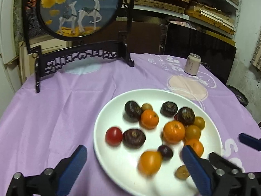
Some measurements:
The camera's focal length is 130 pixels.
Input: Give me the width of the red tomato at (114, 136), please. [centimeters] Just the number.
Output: 2.9
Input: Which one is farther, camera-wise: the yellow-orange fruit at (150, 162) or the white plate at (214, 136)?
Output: white plate
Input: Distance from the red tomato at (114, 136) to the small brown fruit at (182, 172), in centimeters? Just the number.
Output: 12.8
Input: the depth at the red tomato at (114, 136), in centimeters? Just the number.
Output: 20.4
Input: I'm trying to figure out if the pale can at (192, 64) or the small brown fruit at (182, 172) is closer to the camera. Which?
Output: small brown fruit
